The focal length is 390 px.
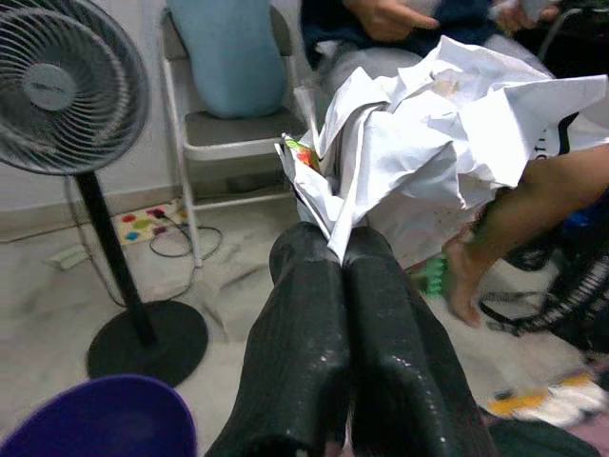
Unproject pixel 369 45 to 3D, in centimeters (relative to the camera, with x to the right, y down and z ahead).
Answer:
(12.1, -33.0, 71.4)

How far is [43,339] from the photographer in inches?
38.33

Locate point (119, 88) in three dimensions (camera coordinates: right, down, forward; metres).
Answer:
(-0.280, -0.207, 0.588)

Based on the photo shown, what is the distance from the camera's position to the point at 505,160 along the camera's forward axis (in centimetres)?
10.9

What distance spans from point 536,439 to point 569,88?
16.81 inches

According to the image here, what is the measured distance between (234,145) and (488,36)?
641mm

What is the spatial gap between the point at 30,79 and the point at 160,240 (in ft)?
2.65

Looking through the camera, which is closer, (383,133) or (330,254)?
(330,254)

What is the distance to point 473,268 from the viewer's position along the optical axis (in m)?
0.93

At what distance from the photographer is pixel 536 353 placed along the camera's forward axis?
3.164 feet

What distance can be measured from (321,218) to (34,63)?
622 millimetres

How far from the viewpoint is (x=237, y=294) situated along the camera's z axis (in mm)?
1108

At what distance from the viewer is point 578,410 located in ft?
1.40

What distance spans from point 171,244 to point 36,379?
1.684 feet

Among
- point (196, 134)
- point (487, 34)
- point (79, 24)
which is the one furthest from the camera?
point (196, 134)

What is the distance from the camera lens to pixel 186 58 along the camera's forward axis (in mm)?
1180

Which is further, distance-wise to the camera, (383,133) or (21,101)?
(21,101)

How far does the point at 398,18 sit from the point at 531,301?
85.9cm

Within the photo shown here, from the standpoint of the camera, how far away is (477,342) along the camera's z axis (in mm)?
991

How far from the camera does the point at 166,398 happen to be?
59.0 centimetres

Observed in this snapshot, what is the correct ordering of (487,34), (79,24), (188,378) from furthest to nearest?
(188,378)
(487,34)
(79,24)

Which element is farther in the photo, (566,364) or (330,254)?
(566,364)

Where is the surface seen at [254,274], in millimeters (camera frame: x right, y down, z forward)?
(-149, 152, 1172)
